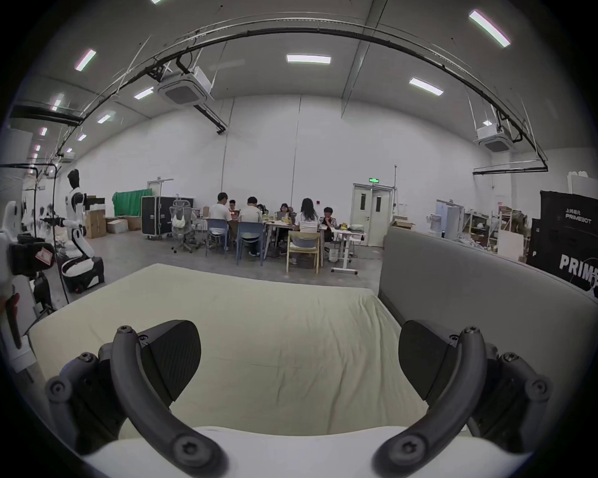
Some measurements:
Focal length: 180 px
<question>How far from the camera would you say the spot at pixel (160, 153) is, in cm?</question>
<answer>I'd estimate 586.8 centimeters.</answer>
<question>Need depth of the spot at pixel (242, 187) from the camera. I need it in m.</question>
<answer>That's 6.084 meters.</answer>
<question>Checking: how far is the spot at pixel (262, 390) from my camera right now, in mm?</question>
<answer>About 442 millimeters from the camera.</answer>
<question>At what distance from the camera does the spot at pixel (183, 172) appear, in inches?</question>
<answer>Roughly 237.1 inches.</answer>
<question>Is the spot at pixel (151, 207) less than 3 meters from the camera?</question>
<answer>No.</answer>
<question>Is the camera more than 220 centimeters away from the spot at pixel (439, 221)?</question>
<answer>Yes.</answer>
